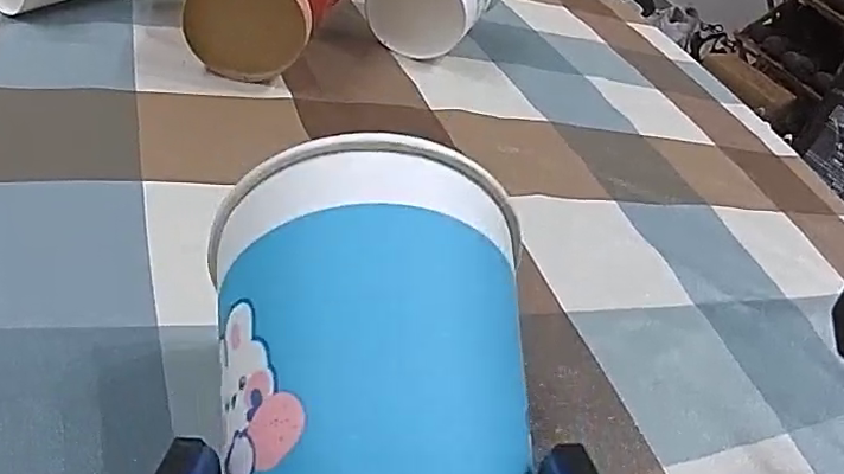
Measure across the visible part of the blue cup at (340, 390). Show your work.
Physical size ≈ 5.5 cm
Edge pixels: (219, 397), (525, 380)
Apparent size = sqrt((525 - 219)^2 + (397 - 380)^2) = 306 px
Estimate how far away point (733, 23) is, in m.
2.171
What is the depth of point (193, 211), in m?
0.226
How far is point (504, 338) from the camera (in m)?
0.130
